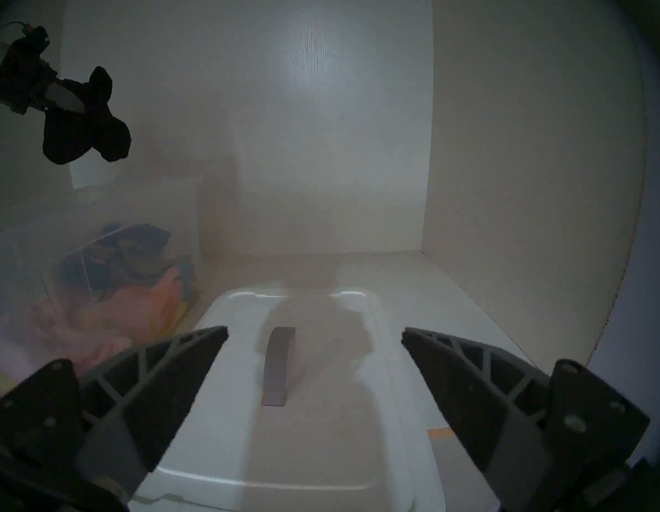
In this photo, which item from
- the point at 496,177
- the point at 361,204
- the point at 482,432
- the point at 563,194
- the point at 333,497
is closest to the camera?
the point at 482,432

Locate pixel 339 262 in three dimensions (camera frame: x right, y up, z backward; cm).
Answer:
(2.4, -1.5, -66.8)

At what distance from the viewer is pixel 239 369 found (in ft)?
1.05

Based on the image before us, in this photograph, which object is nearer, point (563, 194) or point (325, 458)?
point (325, 458)

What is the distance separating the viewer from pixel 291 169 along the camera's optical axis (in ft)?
2.12

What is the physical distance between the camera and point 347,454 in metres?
0.23

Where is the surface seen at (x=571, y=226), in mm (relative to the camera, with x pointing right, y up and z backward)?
(279, 33, -276)

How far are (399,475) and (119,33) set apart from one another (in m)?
0.97

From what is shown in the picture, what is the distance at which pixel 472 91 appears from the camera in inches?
17.31

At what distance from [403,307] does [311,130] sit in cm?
44.4

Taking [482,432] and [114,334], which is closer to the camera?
[482,432]

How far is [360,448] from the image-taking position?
0.23m

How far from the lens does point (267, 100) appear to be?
22.91 inches

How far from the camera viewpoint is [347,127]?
2.019ft

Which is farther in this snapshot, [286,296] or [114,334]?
[286,296]

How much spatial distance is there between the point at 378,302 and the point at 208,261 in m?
0.46

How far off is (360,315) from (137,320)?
32.8 cm

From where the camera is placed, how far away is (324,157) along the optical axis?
0.64 meters

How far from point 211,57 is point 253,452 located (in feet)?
2.39

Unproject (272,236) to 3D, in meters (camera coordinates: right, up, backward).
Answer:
(-0.151, 0.053, -0.706)

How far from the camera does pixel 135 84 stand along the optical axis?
54.0 cm

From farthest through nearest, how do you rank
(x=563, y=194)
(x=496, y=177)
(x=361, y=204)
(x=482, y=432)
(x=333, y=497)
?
(x=361, y=204) → (x=496, y=177) → (x=563, y=194) → (x=333, y=497) → (x=482, y=432)

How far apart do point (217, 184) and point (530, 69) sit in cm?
65.3
